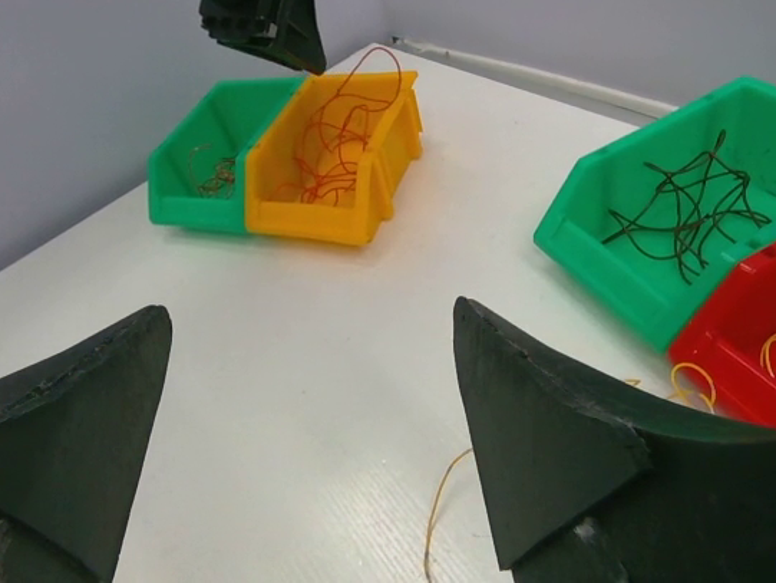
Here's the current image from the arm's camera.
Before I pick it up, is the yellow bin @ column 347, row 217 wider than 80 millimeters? Yep.
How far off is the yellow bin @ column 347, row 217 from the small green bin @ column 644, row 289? 222 millimeters.
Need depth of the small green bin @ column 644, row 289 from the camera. 336 millimeters.
